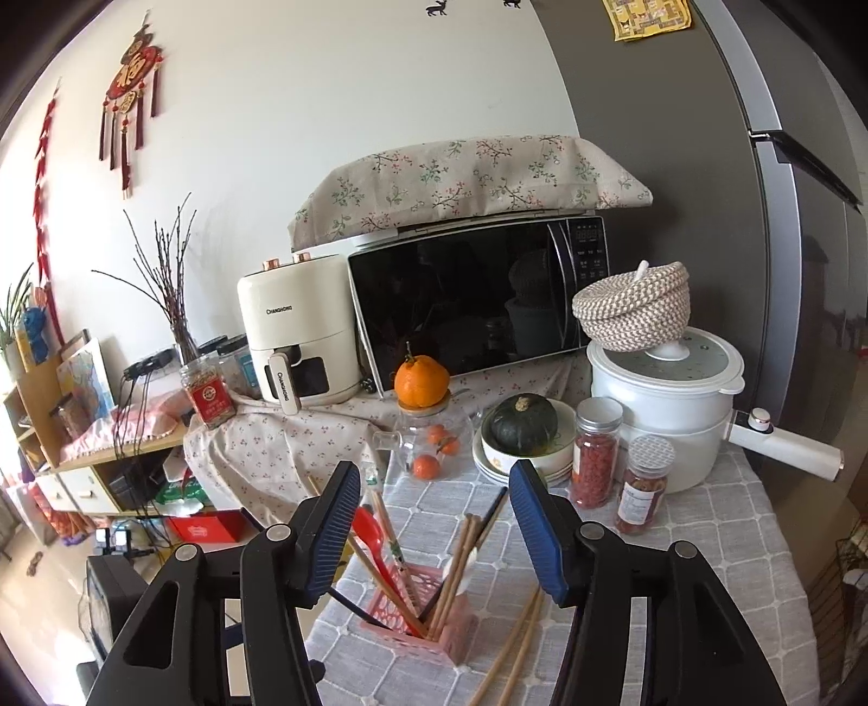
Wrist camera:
In the image, the microwave at (471,295) is, relative to the white cooker at (676,390), on the left.
Horizontal move in the image needed to bring the pumpkin at (522,425) to the white cooker at (676,390): right.
the depth move for the wooden chopstick at (535,597) to reach the microwave at (471,295), relative to the camera, is farther
Looking at the image, the wooden chopstick at (535,597) is positioned relative to the white cooker at (676,390) in this vertical direction: down.
The wooden chopstick at (535,597) sits, compared with the white cooker at (676,390), to the left in the photo.
Camera depth of the white cooker at (676,390) relative to the pumpkin at (522,425): closer.
Looking at the image, the wooden chopstick at (535,597) is positioned relative to the microwave at (471,295) in this vertical direction: down.
